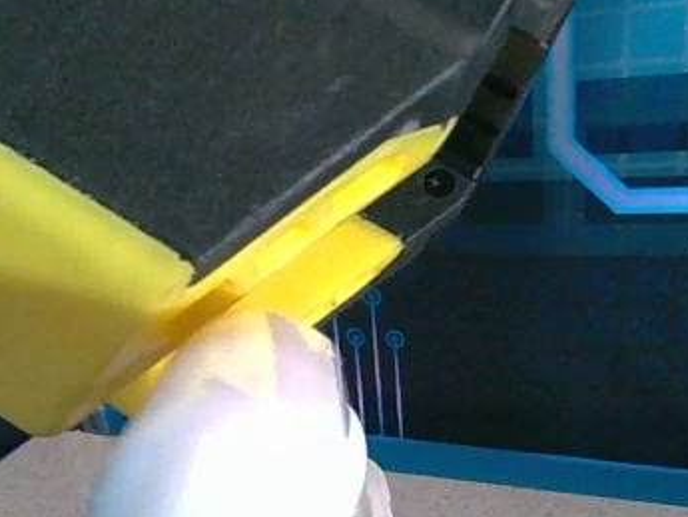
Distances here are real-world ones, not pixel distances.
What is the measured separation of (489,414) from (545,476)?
6.9cm

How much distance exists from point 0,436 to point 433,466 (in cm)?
43.0

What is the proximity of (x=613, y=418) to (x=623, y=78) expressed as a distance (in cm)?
26.0

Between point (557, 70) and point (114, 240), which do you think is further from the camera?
point (557, 70)

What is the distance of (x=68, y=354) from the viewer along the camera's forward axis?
81 millimetres

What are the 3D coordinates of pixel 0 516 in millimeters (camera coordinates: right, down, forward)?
(-289, 216, 616)

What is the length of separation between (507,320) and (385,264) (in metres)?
0.50

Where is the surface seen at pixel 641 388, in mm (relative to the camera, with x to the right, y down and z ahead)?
(230, 102, 613)

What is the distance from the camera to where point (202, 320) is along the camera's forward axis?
90mm

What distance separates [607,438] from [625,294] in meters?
0.12

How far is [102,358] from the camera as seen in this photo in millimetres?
79

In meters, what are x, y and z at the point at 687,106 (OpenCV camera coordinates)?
(0.230, -0.101, 0.551)

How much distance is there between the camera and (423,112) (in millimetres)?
78

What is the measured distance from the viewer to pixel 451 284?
0.65 meters

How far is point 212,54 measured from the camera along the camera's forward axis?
73 millimetres

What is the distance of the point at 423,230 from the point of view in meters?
0.15

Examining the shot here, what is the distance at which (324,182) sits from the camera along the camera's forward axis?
0.07 m

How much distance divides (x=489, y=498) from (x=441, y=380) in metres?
0.12

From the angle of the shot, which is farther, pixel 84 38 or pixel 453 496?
pixel 453 496

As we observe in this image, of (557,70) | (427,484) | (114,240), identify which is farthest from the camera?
(427,484)

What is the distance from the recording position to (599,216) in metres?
0.59

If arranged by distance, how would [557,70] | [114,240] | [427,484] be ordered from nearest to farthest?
[114,240]
[557,70]
[427,484]

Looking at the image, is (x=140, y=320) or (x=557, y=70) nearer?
(x=140, y=320)
